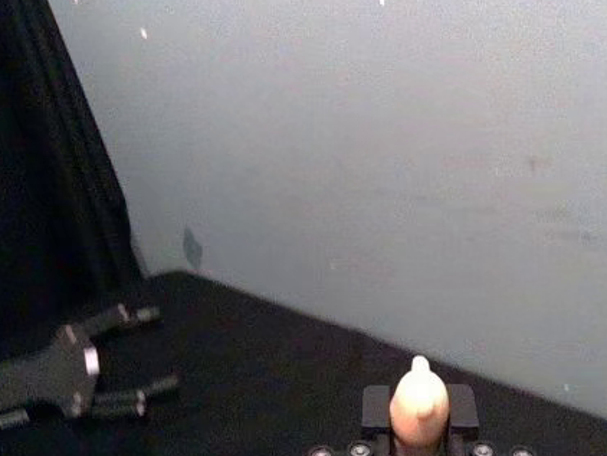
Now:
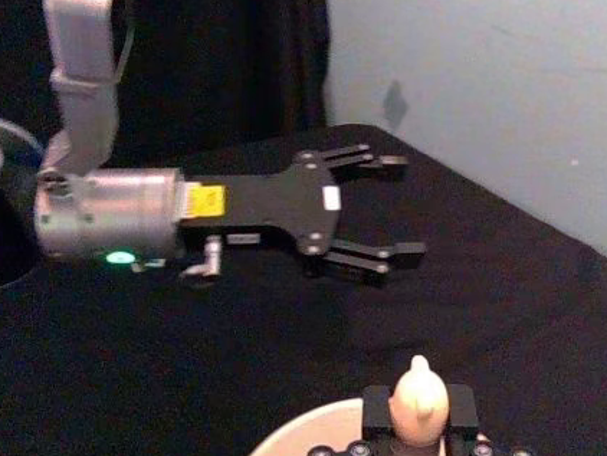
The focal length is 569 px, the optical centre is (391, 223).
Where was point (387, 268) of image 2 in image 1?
[144, 409]
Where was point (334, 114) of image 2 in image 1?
[146, 265]
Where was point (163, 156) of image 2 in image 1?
out of view
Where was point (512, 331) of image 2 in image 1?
[294, 423]
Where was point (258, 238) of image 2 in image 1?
[25, 414]
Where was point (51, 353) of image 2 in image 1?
out of view
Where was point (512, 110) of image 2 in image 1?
[277, 234]
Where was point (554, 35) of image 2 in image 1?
[285, 172]
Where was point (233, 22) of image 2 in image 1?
[23, 206]
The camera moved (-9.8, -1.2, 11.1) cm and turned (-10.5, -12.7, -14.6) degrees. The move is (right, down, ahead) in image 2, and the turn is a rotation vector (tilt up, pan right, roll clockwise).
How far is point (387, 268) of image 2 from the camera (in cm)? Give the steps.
Same point in image 1: (144, 409)
Lens distortion: small
Without the rotation = (144, 409) rotated by (10.5, 12.7, 14.6) degrees = (265, 245)
Disparity in x = 265 - 387 = -122 px
Pixels from centre = 265 - 391 = -126 px
Depth = (focal length * move right - pixels from centre * move ahead) / disparity = (569 * (-9.8) - (-126) * 11.1) / (-122) = (-5576.2 - (-1398.6)) / (-122) = -4177.6 / (-122) = 34.2 cm
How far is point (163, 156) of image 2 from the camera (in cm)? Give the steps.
Same point in image 1: out of view, so can't triangulate
Estimated depth ~ 92.6 cm
